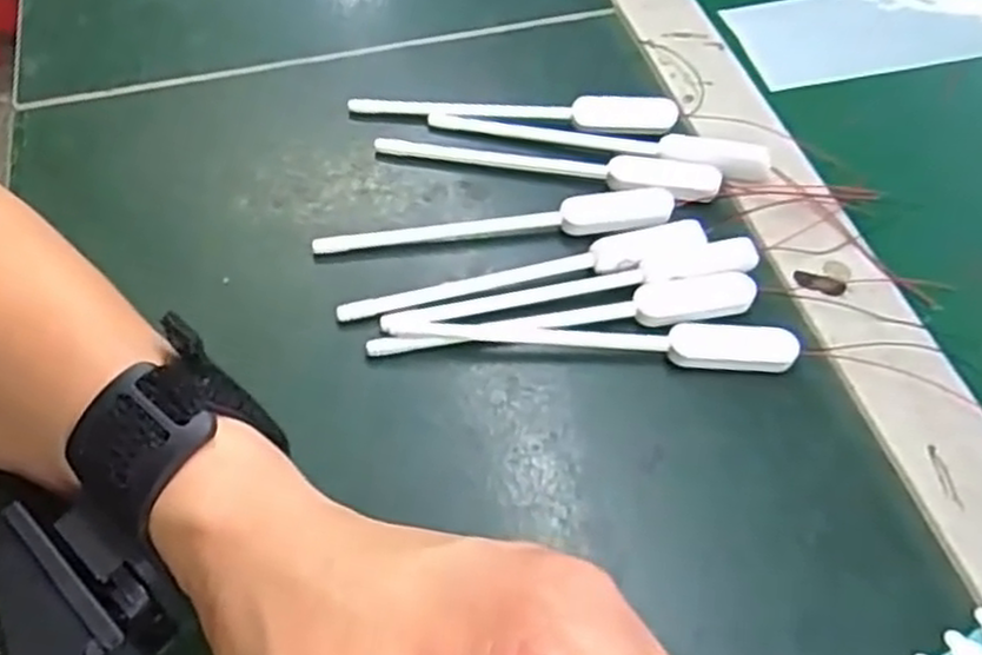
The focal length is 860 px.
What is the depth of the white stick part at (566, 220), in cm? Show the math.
Edge pixels: (312, 243), (675, 206)
True span ≈ 14.7 cm
Span in pixels = √((675 - 312)² + (243 - 206)²) = 365 px
Depth = focal length · true span / span in pixels = 860 · 14.7 / 365 = 34.6 cm
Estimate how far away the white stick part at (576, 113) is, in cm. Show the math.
Edge pixels: (347, 105), (679, 117)
True span ≈ 14.8 cm
Span in pixels = √((679 - 347)² + (117 - 105)²) = 332 px
Depth = focal length · true span / span in pixels = 860 · 14.8 / 332 = 38.3 cm
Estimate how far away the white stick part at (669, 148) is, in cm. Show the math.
Edge pixels: (429, 113), (771, 167)
True span ≈ 14.9 cm
Span in pixels = √((771 - 429)² + (167 - 113)²) = 346 px
Depth = focal length · true span / span in pixels = 860 · 14.9 / 346 = 37.0 cm
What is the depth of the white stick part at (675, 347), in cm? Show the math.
Edge pixels: (400, 328), (800, 352)
True span ≈ 14.8 cm
Span in pixels = √((800 - 400)² + (352 - 328)²) = 401 px
Depth = focal length · true span / span in pixels = 860 · 14.8 / 401 = 31.7 cm
